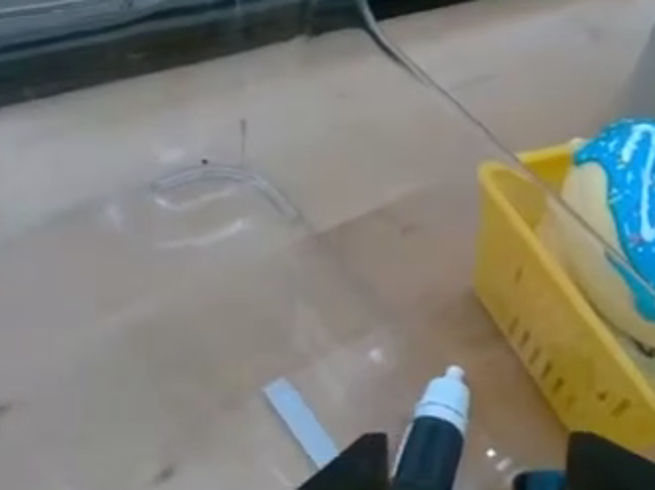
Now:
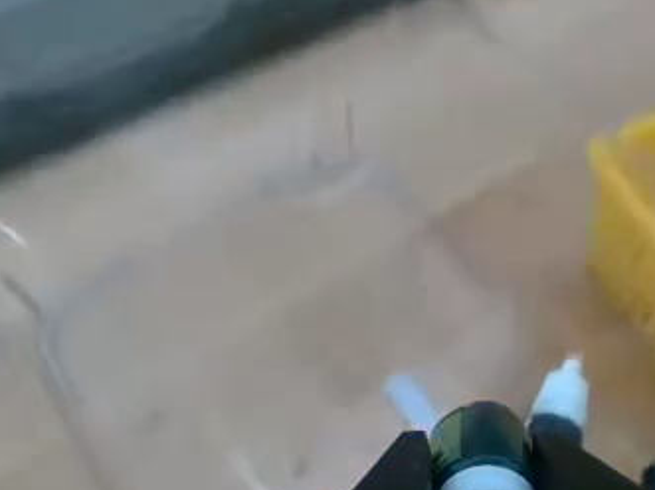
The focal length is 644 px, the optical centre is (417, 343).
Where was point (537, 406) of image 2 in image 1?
[420, 409]
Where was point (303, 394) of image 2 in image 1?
[174, 395]
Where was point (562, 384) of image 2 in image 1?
[446, 387]
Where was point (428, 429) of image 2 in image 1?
[306, 437]
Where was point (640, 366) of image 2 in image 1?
[515, 386]
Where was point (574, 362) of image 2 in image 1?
[457, 369]
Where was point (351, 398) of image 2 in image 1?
[226, 401]
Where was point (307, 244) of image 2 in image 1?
[189, 245]
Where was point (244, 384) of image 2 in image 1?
[107, 381]
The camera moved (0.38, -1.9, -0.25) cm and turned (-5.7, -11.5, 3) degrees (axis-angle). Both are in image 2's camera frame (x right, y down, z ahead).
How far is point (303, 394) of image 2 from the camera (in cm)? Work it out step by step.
Same point in image 1: (174, 395)
Lens distortion: small
Without the rotation = (174, 395) rotated by (5.7, 11.5, -3) degrees = (315, 338)
Shift in y = 338 − 394 = -56 px
Pixels from centre = 338 − 343 = -5 px
Depth = (focal length × move down − pixels from centre × move ahead) / shift = (644 × (-1.9) − (-5) × (-0.25)) / (-56) = (-1223.6 − 1.25) / (-56) = -1224.85 / (-56) = 21.9 cm
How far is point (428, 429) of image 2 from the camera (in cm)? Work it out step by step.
Same point in image 1: (306, 437)
Lens distortion: small
Without the rotation = (306, 437) rotated by (5.7, 11.5, -3) degrees = (440, 373)
Shift in y = 373 − 429 = -56 px
Pixels from centre = 373 − 343 = 30 px
Depth = (focal length × move down − pixels from centre × move ahead) / shift = (644 × (-1.9) − 30 × (-0.25)) / (-56) = (-1223.6 − (-7.5)) / (-56) = -1216.1 / (-56) = 21.7 cm
